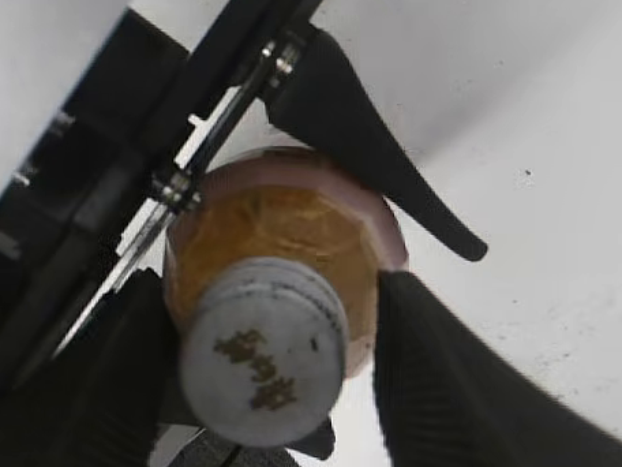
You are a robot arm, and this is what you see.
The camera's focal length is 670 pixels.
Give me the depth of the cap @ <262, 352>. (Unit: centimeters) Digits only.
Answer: 11.5
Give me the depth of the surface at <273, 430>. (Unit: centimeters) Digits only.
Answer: 12.0
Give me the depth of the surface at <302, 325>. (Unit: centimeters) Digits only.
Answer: 11.5
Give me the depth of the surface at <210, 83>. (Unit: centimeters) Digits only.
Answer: 14.6
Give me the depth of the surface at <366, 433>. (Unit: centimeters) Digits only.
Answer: 35.5
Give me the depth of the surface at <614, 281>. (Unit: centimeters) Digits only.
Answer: 33.4
